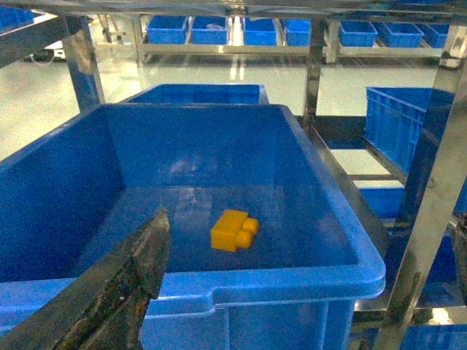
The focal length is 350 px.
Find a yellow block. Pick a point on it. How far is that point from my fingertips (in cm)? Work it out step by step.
Where the fingertips would meet: pixel (308, 230), depth ≈ 10.0 cm
Yellow block: pixel (234, 229), depth ≈ 50.7 cm
Ahead = object depth − fingertip depth = 50.7 − 10.0 = 40.7 cm
Right of the fingertips ≈ -7.2 cm
Down from the fingertips ≈ 9.1 cm
Total distance = √(ahead² + right² + down²) = √(40.7² + (-7.2)² + 9.1²) = 42.3 cm
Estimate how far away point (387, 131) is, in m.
0.960
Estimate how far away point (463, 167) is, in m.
0.323
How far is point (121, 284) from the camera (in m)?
0.075
